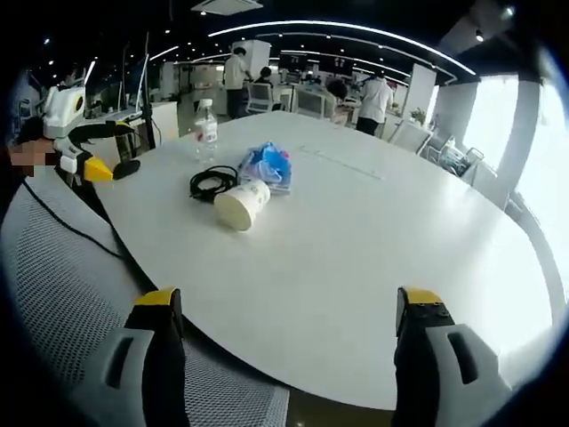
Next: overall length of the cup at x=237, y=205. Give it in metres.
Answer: roughly 0.098 m
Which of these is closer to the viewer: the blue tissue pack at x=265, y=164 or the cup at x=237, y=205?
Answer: the cup
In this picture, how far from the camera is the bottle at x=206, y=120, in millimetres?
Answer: roughly 413 mm
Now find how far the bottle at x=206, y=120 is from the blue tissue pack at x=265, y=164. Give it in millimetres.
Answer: roughly 208 mm
